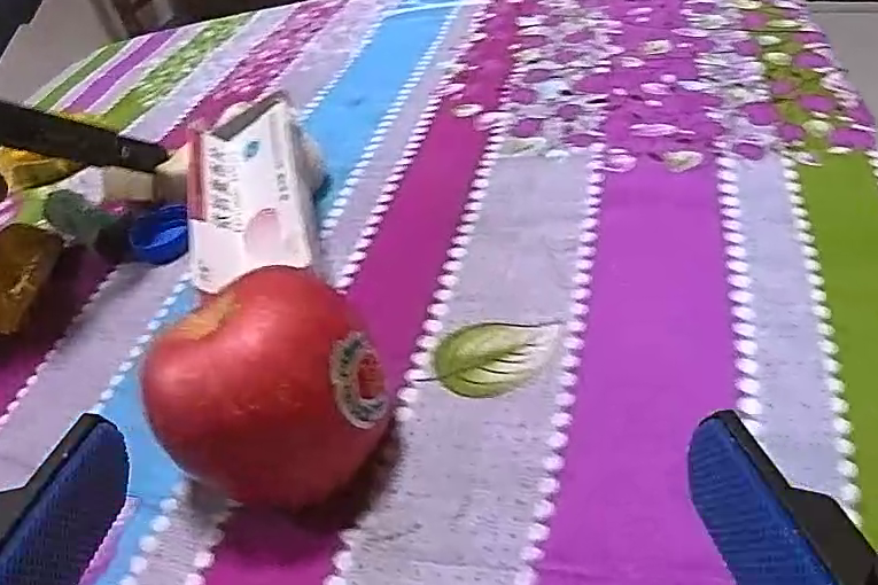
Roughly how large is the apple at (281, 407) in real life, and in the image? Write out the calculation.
Physical size ≈ 6.8 cm
Edges: (202, 303), (341, 487)
Size in pixels = √((341 − 202)² + (487 − 303)²) = 231 px
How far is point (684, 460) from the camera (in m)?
0.189
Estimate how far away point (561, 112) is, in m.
0.371
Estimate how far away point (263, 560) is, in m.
0.194
